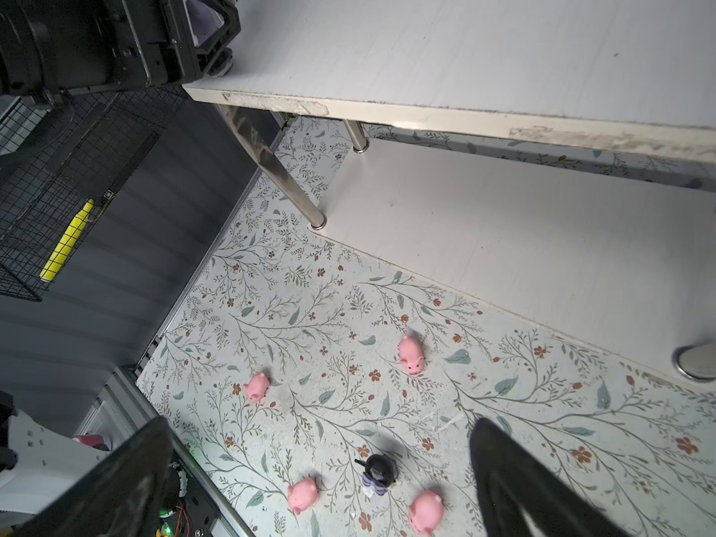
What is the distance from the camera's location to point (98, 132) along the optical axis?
35.7cm

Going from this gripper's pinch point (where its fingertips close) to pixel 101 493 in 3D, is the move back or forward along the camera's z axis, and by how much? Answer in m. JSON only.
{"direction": "back", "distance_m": 0.037}

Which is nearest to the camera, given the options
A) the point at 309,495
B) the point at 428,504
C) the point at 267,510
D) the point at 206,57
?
the point at 206,57

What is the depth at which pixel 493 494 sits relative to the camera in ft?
0.303

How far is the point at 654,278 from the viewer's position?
0.357 m

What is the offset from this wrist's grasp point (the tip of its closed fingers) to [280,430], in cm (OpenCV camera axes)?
(-11.3, 19.4, 38.1)

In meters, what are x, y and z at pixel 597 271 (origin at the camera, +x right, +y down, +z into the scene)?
(0.264, 0.002, 0.374)

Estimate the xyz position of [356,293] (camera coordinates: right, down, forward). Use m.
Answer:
(-0.006, 0.040, 0.524)

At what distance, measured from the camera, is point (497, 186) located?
0.446 m

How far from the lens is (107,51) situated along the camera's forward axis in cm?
15.9

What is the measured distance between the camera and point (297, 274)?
576 mm

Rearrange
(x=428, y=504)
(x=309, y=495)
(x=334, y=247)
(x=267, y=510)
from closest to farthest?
(x=428, y=504), (x=309, y=495), (x=267, y=510), (x=334, y=247)

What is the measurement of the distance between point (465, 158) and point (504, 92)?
1.131ft

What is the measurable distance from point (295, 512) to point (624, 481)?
39.0 centimetres

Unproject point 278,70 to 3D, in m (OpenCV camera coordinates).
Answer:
(-0.064, -0.147, 0.229)

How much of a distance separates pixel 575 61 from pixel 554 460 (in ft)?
1.274

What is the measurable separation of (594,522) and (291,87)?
247mm

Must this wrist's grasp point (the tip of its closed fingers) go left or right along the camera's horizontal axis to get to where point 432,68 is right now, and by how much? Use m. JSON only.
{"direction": "right", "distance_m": 0.054}

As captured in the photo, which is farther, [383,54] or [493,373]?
[493,373]

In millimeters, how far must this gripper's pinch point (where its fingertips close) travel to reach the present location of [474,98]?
162

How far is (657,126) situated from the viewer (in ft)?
0.425

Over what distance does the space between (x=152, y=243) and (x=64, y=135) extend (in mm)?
242

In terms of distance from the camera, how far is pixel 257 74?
23.8cm

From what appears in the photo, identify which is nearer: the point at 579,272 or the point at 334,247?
the point at 579,272

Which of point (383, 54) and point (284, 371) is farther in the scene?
point (284, 371)

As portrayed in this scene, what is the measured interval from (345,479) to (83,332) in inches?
22.88

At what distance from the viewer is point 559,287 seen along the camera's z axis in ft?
1.242
